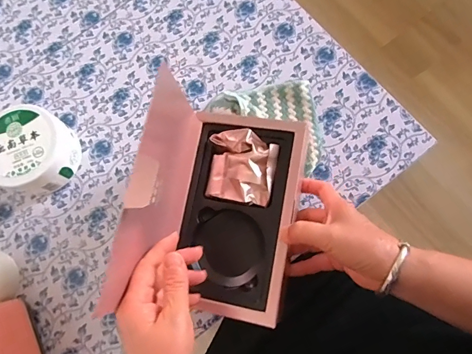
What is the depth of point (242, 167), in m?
0.37
